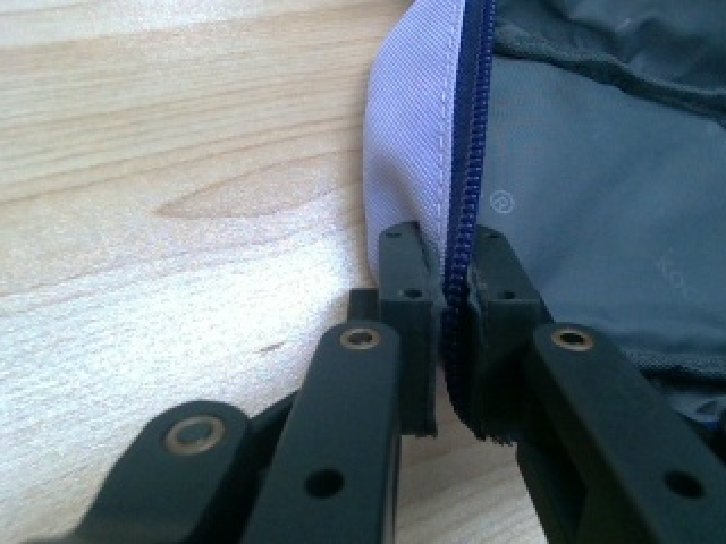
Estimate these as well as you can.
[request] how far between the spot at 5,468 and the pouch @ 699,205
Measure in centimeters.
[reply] 17.9 cm.
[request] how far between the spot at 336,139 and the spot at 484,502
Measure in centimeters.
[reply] 9.4 cm.
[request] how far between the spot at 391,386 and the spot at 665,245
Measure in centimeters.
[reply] 10.5 cm.
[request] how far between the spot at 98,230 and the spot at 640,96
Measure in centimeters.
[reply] 15.9 cm.
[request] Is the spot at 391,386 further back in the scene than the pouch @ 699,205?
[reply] No.
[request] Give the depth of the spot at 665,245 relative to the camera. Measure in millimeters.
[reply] 128 mm.
